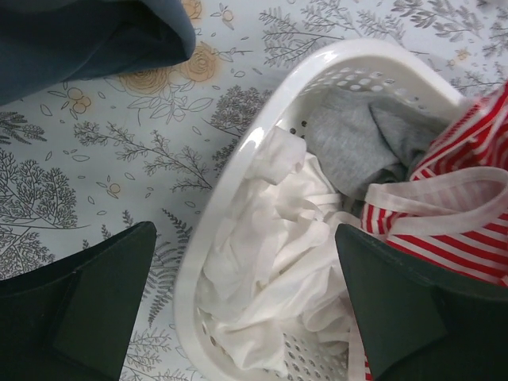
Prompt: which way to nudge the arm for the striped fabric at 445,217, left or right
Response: right

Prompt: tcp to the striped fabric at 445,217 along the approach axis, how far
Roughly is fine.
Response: 4cm

